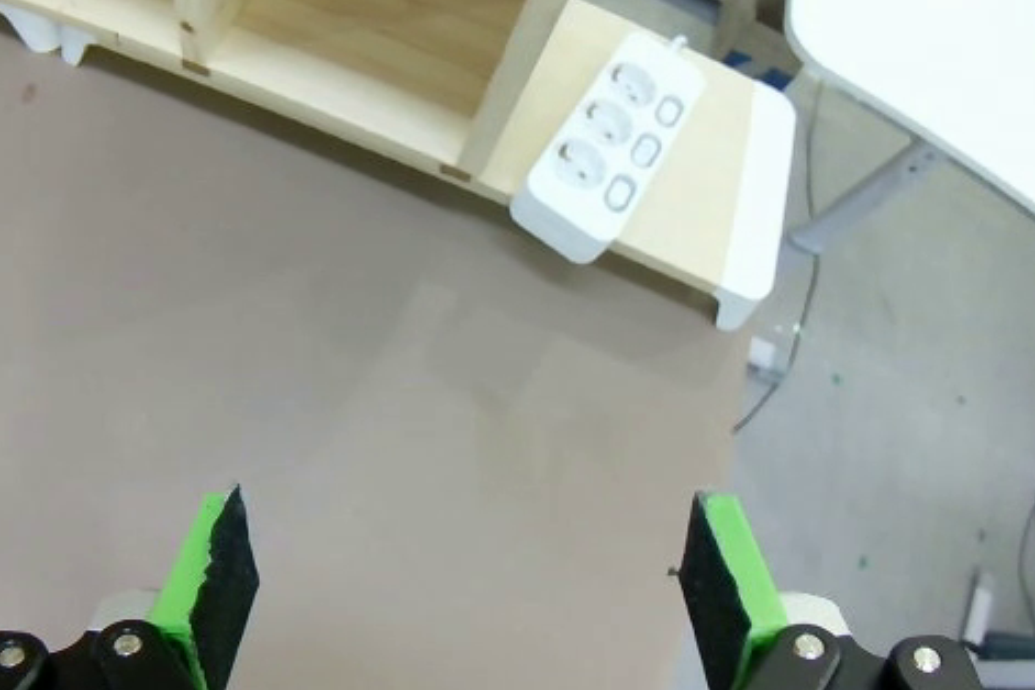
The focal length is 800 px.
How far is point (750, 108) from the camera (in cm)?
60.1
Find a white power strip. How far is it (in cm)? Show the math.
Position in the image: (598, 163)
Edges: (572, 112), (657, 171)
Apparent span = √((657 - 572)² + (171 - 112)²) = 103 px
Actual span ≈ 6.9 cm
Depth = focal length · actual span / apparent span = 800 · 6.9 / 103 = 53.6 cm
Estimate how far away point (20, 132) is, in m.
0.54
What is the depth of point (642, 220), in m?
0.55
